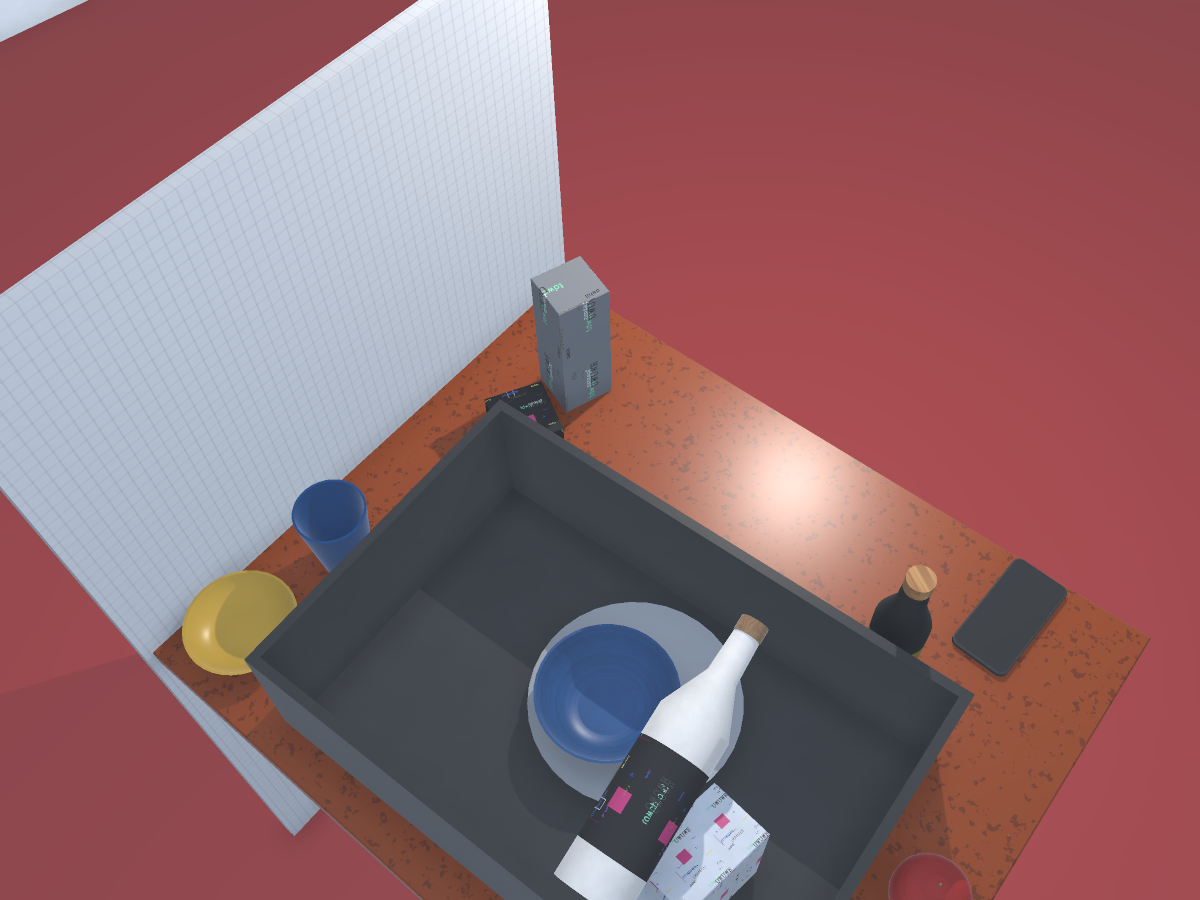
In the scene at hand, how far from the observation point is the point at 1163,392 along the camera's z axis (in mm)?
2435

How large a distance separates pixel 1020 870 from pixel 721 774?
911mm

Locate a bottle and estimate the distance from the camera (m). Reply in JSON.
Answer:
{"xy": [660, 778], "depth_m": 1.069}

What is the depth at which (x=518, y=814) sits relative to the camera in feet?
4.092

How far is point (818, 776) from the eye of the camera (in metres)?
1.263

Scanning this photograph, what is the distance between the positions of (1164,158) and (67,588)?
262.8cm

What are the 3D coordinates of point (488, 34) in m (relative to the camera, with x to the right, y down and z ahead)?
(-0.119, -0.445, 1.253)

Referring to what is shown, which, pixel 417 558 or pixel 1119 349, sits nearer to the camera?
pixel 417 558

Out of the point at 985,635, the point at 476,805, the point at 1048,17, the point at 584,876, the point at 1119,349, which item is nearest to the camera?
the point at 584,876

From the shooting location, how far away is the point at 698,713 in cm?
109.0

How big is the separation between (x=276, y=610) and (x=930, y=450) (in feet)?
4.759

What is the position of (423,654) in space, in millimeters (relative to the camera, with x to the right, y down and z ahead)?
(-204, 236, 1352)

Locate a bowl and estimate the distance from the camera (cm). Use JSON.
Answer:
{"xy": [601, 690], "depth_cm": 131.5}

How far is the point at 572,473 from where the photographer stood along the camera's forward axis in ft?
4.380

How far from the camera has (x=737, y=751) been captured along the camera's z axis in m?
1.281

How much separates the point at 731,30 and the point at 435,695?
234.0cm

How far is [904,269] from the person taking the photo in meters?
2.639

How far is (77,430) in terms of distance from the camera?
3.555 ft

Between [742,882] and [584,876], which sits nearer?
[584,876]
